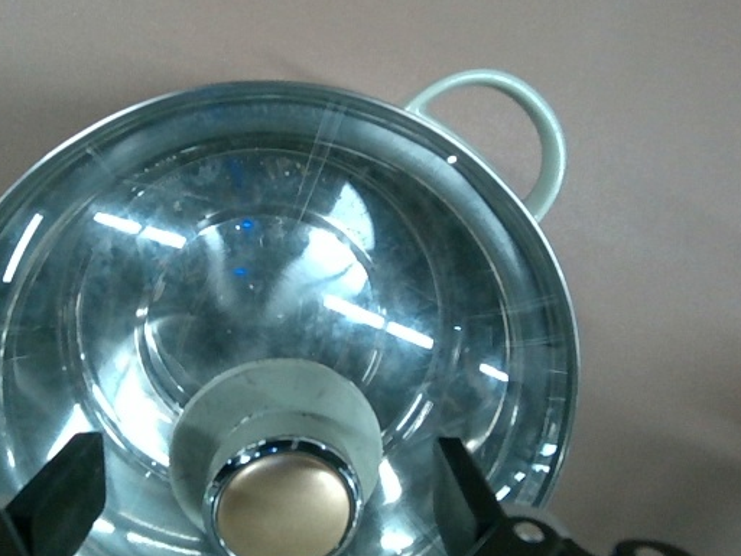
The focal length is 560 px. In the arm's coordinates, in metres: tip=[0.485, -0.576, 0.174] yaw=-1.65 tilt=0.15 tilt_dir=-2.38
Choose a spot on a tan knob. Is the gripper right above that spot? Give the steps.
Tan knob: pixel (282, 509)
Going straight down, the gripper lands at: (269, 466)
Offset right in the picture ≈ 0.002 m
Offset up in the picture ≈ -0.006 m
Picture right, in the arm's axes = (cos(yaw), sin(yaw)) = (cos(-1.65), sin(-1.65)) = (-0.079, -0.997)
Picture up, in the arm's axes = (-sin(yaw), cos(yaw)) = (0.997, -0.079)
Move = offset right × picture right + offset up × picture up = 0.002 × (-0.079, -0.997) + (-0.006) × (0.997, -0.079) = (-0.006, -0.002) m
Target = tip + move = (0.485, -0.576) + (-0.006, -0.002) = (0.479, -0.578) m
Distance to move = √((-0.006)² + (-0.002)²) = 0.006 m
Lined up (within 0.02 m)? 0.006 < 0.02, so yes
